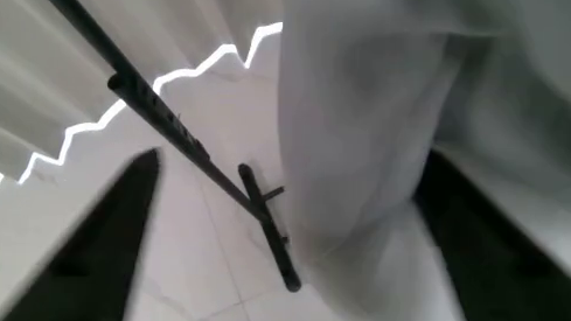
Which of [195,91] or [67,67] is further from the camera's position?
[195,91]

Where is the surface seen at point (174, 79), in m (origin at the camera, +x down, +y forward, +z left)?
(-0.309, 1.430, 0.426)

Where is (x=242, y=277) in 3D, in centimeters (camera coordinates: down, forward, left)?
(34.5, 110.6, 12.8)

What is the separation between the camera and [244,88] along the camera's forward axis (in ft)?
4.484

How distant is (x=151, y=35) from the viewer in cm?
122.0

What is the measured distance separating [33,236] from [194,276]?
64.8 cm

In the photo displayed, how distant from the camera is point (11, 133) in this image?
47.36 inches

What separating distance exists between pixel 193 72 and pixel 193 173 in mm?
402

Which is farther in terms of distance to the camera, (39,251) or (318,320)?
(39,251)

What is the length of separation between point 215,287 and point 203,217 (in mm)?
222

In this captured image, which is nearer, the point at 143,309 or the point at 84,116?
the point at 143,309

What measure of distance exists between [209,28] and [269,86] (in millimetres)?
285

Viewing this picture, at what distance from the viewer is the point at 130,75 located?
0.464 metres

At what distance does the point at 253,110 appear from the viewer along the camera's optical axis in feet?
4.329

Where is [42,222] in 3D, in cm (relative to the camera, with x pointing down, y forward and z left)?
(22.4, 129.1, 87.8)

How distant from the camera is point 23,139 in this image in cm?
124.6

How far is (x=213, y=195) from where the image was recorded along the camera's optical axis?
122.4 cm

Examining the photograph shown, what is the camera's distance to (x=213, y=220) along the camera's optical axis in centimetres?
119.1

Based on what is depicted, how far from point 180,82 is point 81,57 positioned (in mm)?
387

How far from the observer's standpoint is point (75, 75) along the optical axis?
3.873ft

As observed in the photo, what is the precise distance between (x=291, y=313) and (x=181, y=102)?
83.4cm
